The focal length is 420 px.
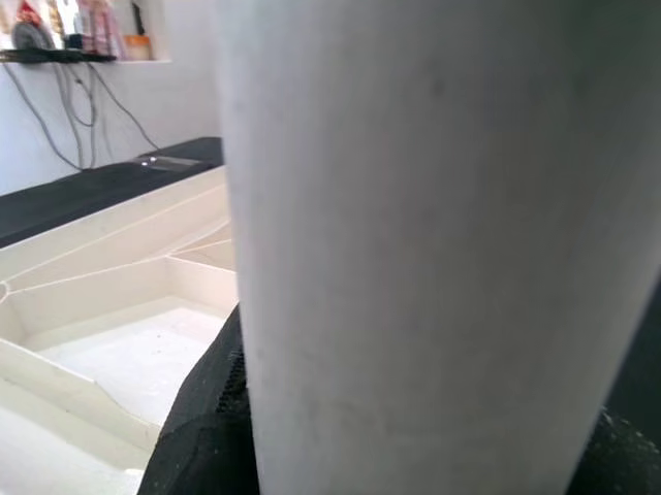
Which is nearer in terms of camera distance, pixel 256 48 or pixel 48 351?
pixel 256 48

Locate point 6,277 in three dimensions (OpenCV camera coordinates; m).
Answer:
(-0.182, 0.019, 0.235)

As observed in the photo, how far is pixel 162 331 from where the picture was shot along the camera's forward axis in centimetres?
21.6

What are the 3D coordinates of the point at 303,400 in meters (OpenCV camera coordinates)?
(-0.004, 0.021, 0.056)

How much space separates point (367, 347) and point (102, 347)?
19.4 cm

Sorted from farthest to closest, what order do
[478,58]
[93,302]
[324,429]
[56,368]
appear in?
[93,302] → [56,368] → [324,429] → [478,58]

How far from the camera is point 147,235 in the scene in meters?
0.279

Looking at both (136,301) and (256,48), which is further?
(136,301)

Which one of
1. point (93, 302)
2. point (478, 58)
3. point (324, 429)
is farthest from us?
point (93, 302)

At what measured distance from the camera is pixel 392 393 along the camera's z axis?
0.177ft

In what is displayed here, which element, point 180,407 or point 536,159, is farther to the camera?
point 180,407

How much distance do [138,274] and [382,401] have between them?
230mm

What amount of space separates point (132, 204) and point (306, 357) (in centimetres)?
32.1

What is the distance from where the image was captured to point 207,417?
0.061 meters

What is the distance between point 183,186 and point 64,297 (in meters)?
0.170

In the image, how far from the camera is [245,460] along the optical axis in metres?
0.062

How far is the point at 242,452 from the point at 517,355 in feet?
0.136

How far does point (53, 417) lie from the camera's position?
6.05 inches

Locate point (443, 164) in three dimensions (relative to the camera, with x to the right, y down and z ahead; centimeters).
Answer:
(1.1, -0.8, 4.1)

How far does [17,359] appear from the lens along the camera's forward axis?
174 millimetres

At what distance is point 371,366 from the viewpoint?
2.06 inches

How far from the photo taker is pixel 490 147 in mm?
40

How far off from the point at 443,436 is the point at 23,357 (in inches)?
7.29
